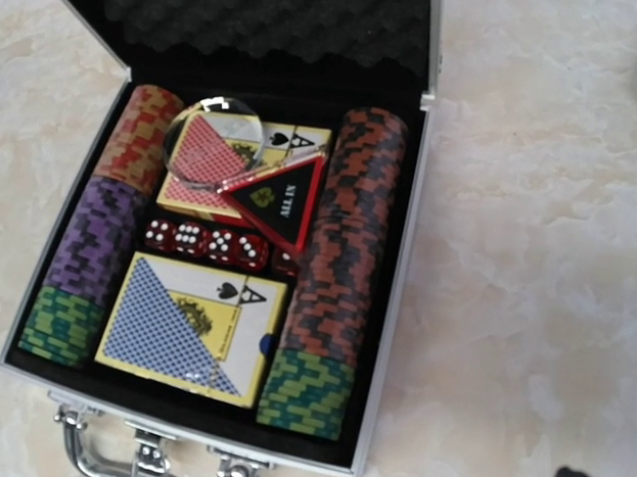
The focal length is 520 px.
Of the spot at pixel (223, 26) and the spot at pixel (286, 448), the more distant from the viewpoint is the spot at pixel (223, 26).
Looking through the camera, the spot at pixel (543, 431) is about 24 centimeters away.
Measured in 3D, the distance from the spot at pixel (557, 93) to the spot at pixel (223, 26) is 22 centimeters.
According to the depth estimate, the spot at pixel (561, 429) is 24 centimeters from the camera.
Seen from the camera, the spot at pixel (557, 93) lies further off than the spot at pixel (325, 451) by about 10 centimeters.
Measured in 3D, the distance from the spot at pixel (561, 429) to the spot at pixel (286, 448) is 14 centimeters.
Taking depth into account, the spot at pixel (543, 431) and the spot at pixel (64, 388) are 24 centimeters apart.
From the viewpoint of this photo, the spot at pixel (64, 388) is 25 centimeters away.
